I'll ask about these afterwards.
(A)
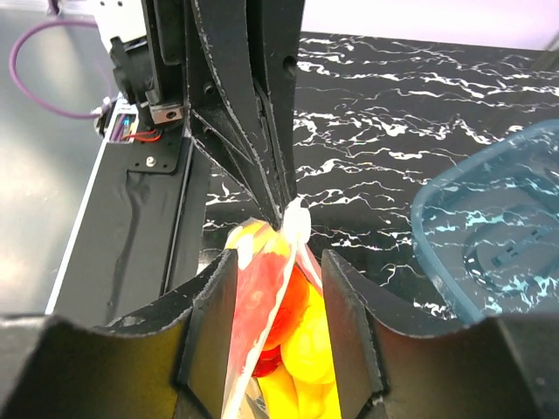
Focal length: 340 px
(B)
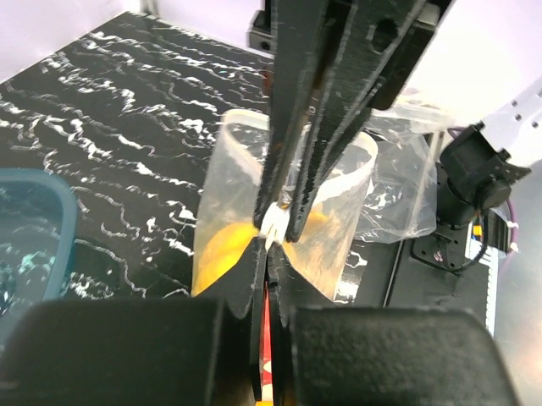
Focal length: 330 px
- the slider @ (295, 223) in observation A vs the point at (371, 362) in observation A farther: slider @ (295, 223) in observation A
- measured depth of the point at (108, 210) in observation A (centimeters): 46.0
